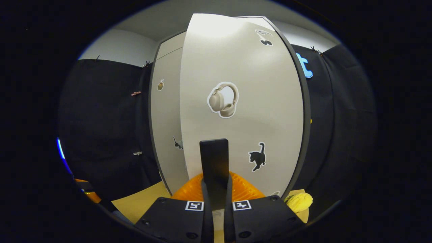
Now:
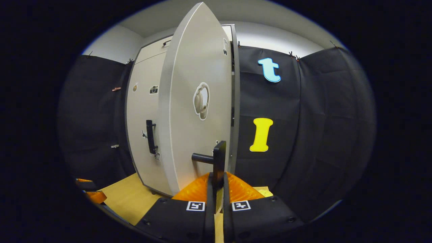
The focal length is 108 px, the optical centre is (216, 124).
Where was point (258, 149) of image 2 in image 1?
hidden
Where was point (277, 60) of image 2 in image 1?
[304, 55]
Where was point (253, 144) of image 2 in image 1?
hidden
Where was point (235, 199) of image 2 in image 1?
on the gripper
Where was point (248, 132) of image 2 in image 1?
hidden
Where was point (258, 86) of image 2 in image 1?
hidden
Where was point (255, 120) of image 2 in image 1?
hidden
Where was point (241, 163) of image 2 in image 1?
hidden
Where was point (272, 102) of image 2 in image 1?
[309, 99]
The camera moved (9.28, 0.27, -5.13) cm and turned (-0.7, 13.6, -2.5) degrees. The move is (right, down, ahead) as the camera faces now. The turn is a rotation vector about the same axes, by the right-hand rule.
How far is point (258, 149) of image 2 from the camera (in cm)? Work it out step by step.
In image 1: hidden, so can't triangulate
Depth by eye ≈ 74.3 cm
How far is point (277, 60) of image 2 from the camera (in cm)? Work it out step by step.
In image 1: (304, 55)
Lens distortion: too large to triangulate
Depth by eye ≈ 63.8 cm
